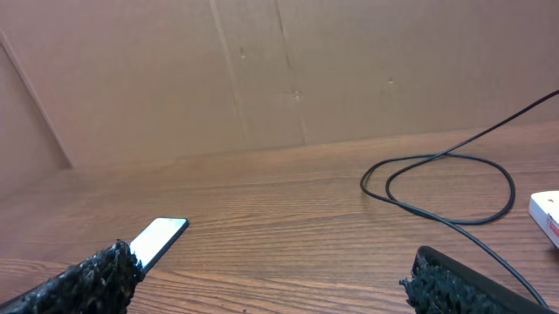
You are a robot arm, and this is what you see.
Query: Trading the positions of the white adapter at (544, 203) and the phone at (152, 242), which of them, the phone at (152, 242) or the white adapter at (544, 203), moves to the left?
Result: the white adapter
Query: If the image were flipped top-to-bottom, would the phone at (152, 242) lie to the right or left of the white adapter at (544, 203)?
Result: left
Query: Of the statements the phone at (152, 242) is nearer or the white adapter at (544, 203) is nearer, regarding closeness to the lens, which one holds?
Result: the white adapter is nearer
